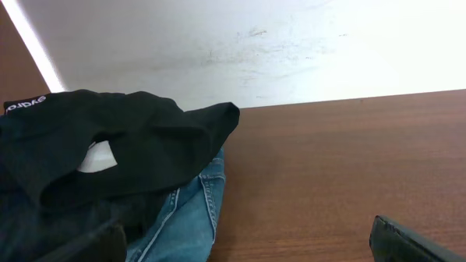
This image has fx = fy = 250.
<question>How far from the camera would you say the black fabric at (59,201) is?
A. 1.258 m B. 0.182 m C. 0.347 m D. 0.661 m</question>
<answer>B. 0.182 m</answer>
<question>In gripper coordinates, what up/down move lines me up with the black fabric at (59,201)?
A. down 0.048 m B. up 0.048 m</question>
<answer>A. down 0.048 m</answer>
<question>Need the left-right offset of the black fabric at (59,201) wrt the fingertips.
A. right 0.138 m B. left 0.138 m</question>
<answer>B. left 0.138 m</answer>
